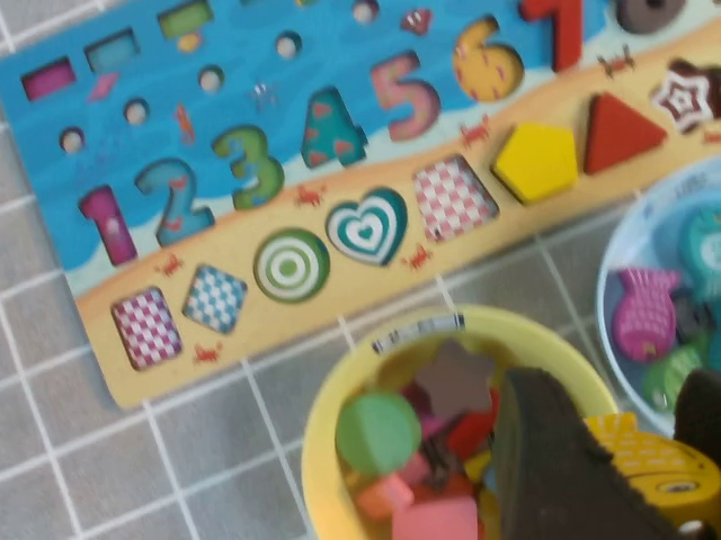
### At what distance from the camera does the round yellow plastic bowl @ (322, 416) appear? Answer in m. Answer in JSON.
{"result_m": 0.271}

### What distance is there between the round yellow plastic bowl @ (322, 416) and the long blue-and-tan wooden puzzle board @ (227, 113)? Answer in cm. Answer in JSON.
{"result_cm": 15.8}

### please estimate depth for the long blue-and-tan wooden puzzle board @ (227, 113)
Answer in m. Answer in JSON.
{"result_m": 0.335}

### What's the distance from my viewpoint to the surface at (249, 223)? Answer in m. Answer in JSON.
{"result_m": 0.325}

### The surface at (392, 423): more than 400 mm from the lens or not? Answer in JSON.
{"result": false}

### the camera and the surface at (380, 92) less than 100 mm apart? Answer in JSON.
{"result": false}

